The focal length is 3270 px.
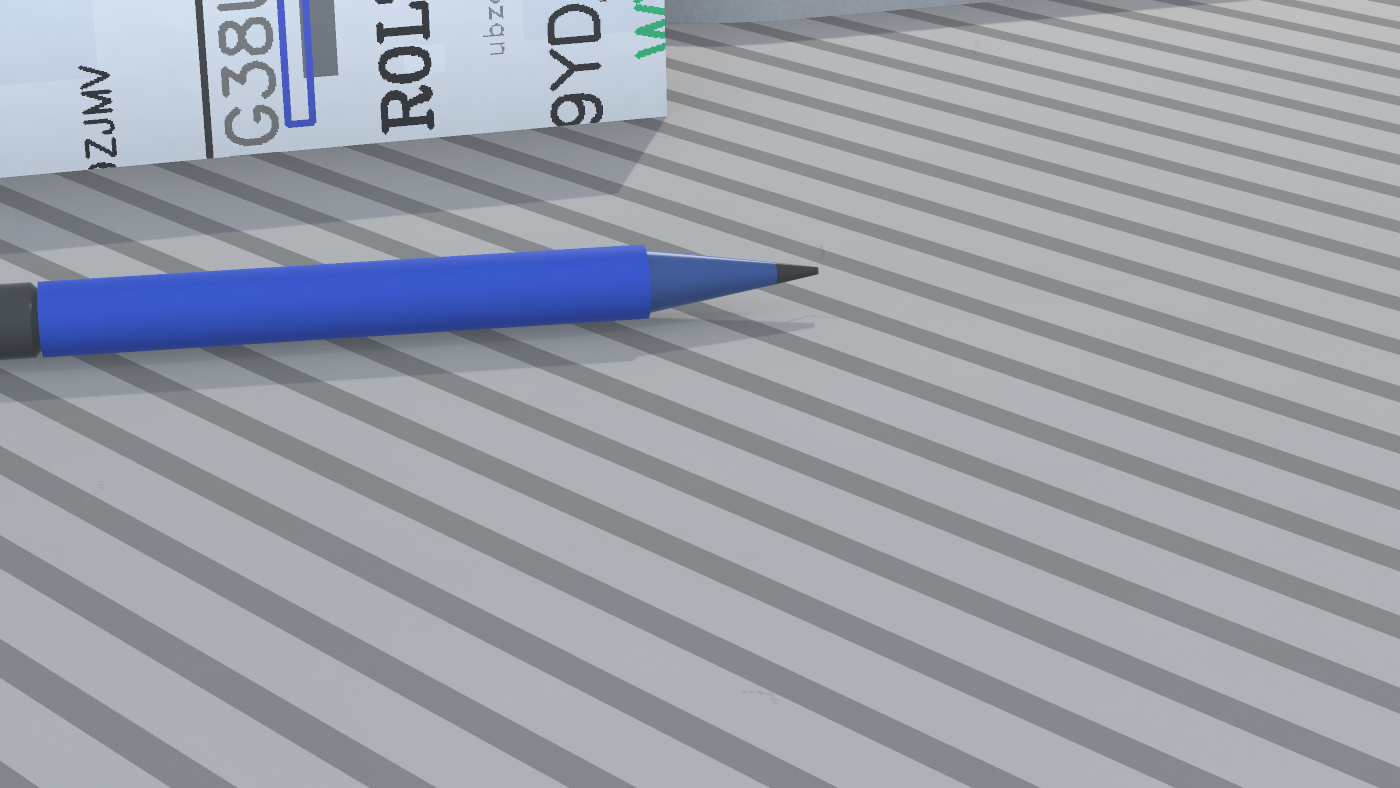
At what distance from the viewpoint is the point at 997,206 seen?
1.615 feet

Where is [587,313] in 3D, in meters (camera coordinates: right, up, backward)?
(-0.015, 0.011, -0.440)

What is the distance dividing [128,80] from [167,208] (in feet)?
0.098

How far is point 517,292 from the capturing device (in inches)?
17.19

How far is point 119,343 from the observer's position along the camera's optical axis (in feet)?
1.416

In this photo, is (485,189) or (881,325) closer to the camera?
(881,325)

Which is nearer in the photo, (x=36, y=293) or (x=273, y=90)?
(x=36, y=293)

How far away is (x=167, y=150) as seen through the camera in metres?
0.524

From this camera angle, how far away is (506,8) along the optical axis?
0.532m

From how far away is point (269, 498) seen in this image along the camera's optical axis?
0.384m

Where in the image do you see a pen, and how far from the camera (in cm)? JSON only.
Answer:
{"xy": [365, 299], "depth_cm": 43.4}

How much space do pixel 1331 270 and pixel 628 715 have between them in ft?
0.561

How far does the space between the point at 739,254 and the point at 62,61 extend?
0.390ft

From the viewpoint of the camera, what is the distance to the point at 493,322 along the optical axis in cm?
43.9

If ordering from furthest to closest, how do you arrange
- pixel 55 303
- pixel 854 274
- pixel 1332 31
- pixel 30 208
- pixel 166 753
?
pixel 1332 31
pixel 30 208
pixel 854 274
pixel 55 303
pixel 166 753

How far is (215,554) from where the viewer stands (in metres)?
0.368

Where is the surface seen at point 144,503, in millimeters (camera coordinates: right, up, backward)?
(-65, -13, -384)

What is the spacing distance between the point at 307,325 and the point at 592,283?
38mm
